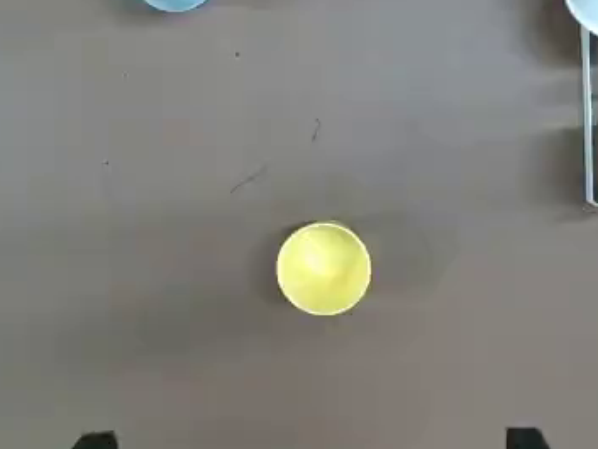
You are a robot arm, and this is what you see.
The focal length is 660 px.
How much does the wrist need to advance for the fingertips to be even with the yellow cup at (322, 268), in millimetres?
436

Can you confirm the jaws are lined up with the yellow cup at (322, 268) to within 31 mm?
No.

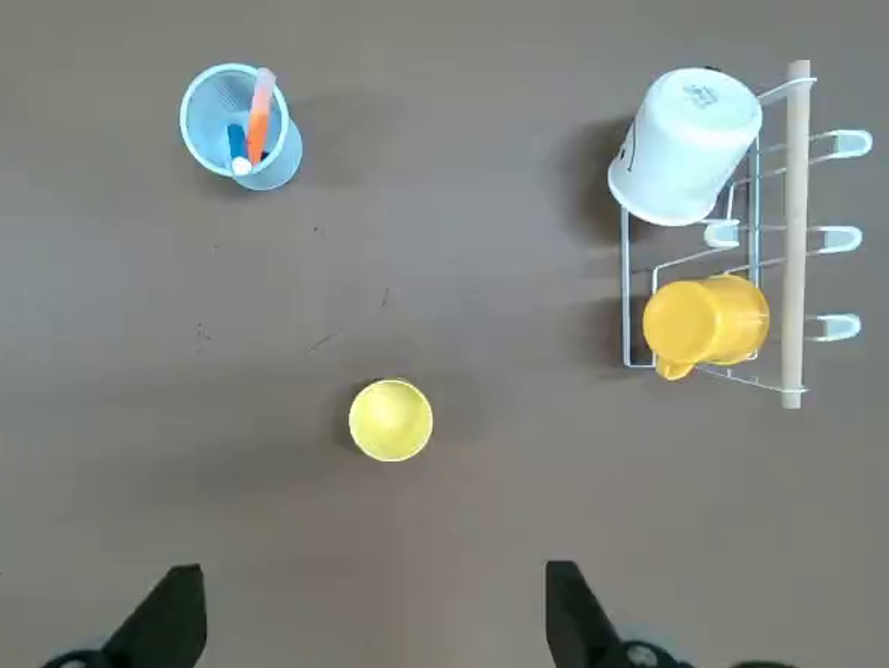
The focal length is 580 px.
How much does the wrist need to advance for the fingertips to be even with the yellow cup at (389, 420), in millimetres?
434

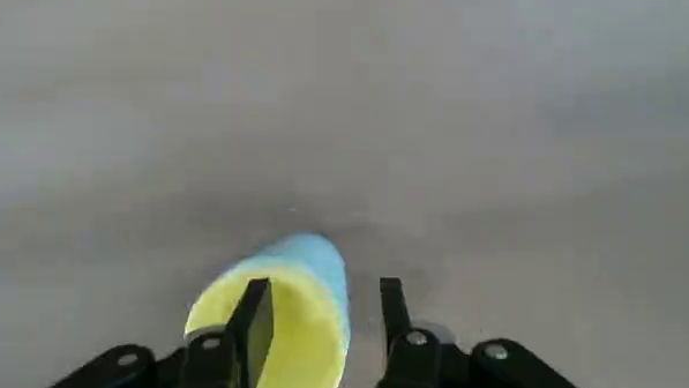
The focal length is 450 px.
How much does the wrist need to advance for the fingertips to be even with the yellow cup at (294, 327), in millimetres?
35

